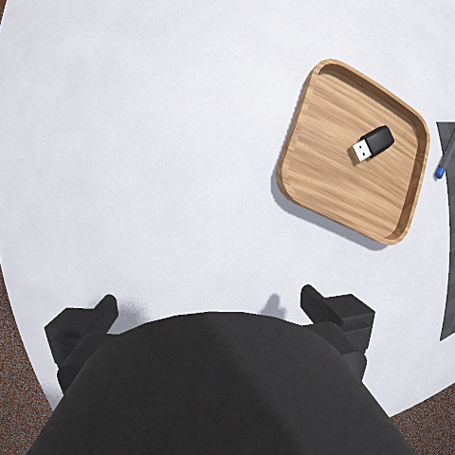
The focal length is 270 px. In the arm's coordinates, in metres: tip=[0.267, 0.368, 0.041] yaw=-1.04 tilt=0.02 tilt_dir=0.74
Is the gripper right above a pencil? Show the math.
Pencil: at (450, 147)
Going straight down, the gripper lands at: (208, 284)
Offset right in the image ~ 0.218 m
Offset up in the image ~ 0.098 m
Image right, in the arm's axes = (cos(yaw), sin(yaw)) = (cos(-1.04), sin(-1.04)) = (0.506, -0.862)
Image up, in the arm's axes = (-sin(yaw), cos(yaw)) = (0.862, 0.506)
Move = offset right * image right + offset up * image up = 0.218 * (0.506, -0.862) + 0.098 * (0.862, 0.506) = (0.195, -0.138) m
Goal = tip + move = (0.267, 0.368) + (0.195, -0.138) = (0.462, 0.230) m
Length of the move = sqrt(0.195**2 + (-0.138)**2) = 0.239 m
Lined up (within 0.02 m)? 0.239 >= 0.02, so no
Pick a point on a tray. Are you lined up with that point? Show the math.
Tray: at (333, 162)
Going straight down, the gripper lands at: (208, 284)
Offset right in the image ~ 0.088 m
Offset up in the image ~ 0.078 m
Image right, in the arm's axes = (cos(yaw), sin(yaw)) = (cos(-1.04), sin(-1.04)) = (0.506, -0.862)
Image up, in the arm's axes = (-sin(yaw), cos(yaw)) = (0.862, 0.506)
Move = offset right * image right + offset up * image up = 0.088 * (0.506, -0.862) + 0.078 * (0.862, 0.506) = (0.112, -0.036) m
Goal = tip + move = (0.267, 0.368) + (0.112, -0.036) = (0.379, 0.332) m
Length of the move = sqrt(0.112**2 + (-0.036)**2) = 0.118 m
Lined up (within 0.02 m)? 0.118 >= 0.02, so no
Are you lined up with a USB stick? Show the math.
USB stick: at (373, 143)
Going straight down, the gripper lands at: (208, 284)
Offset right in the image ~ 0.117 m
Offset up in the image ~ 0.091 m
Image right, in the arm's axes = (cos(yaw), sin(yaw)) = (cos(-1.04), sin(-1.04)) = (0.506, -0.862)
Image up, in the arm's axes = (-sin(yaw), cos(yaw)) = (0.862, 0.506)
Move = offset right * image right + offset up * image up = 0.117 * (0.506, -0.862) + 0.091 * (0.862, 0.506) = (0.138, -0.055) m
Goal = tip + move = (0.267, 0.368) + (0.138, -0.055) = (0.405, 0.313) m
Length of the move = sqrt(0.138**2 + (-0.055)**2) = 0.149 m
Lined up (within 0.02 m)? 0.149 >= 0.02, so no
